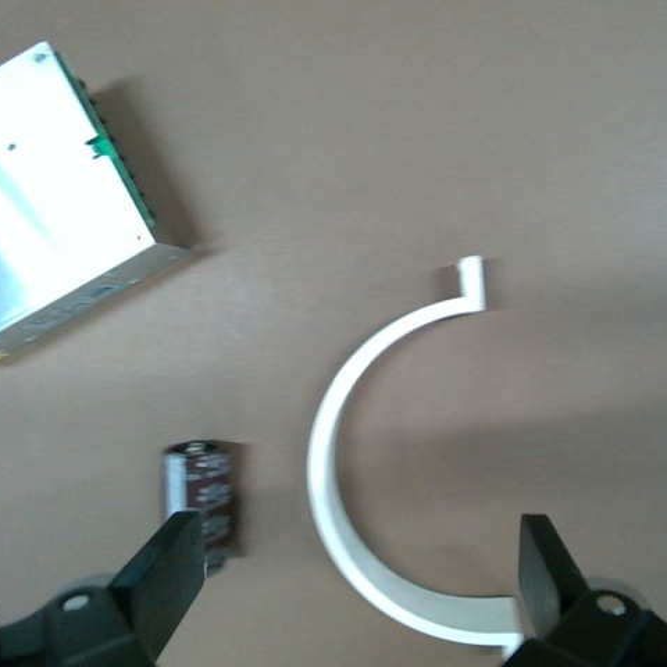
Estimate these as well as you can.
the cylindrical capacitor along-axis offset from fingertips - 9 centimeters
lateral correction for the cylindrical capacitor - left by 8 centimeters
